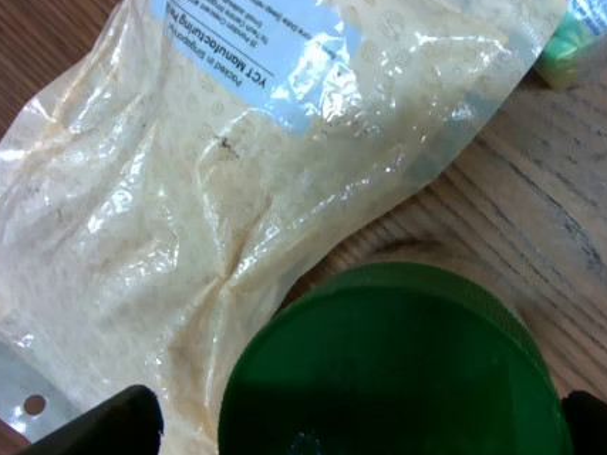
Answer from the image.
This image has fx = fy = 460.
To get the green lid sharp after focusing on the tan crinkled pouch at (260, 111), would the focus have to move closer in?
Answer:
yes
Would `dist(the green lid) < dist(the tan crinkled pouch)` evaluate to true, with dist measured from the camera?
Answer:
yes
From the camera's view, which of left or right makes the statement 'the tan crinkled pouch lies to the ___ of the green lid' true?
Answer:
left
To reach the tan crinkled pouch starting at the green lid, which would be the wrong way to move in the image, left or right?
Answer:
right
